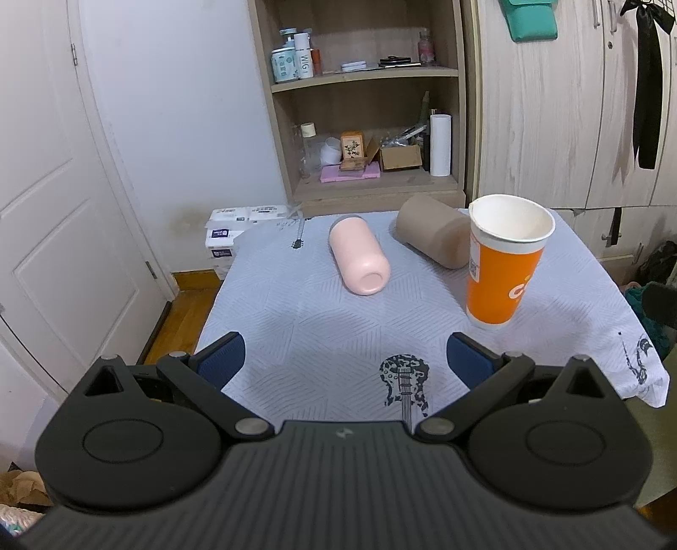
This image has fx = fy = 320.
Query: If the photo were cut along a vertical line running between the orange paper cup at [502, 266] and the pink cup at [359, 258], which piece would hold the orange paper cup at [502, 266], the left or right one?
a. left
b. right
Result: b
Query: If the wrist camera rolled 180 degrees about its lens axis, on which side of the pink cup at [359, 258] would the orange paper cup at [502, 266] appear, right or left?
a. left
b. right
Result: a
